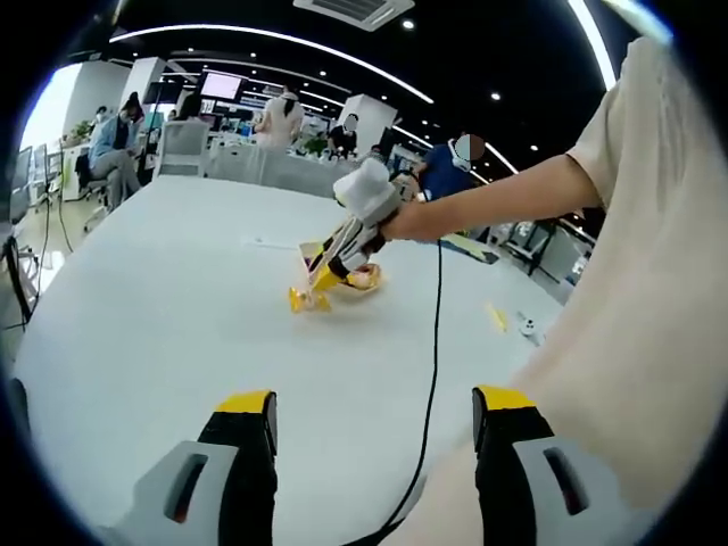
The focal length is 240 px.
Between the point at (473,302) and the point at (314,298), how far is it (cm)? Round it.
Best guess: 53cm.
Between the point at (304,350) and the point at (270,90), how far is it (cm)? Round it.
Best guess: 733cm.
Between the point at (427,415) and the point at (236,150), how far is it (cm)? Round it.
Best guess: 276cm.
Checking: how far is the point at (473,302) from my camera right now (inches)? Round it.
Close to 28in.
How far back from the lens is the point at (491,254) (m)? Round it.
Maybe 1.63m.
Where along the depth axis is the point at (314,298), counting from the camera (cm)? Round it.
Looks like 41cm.
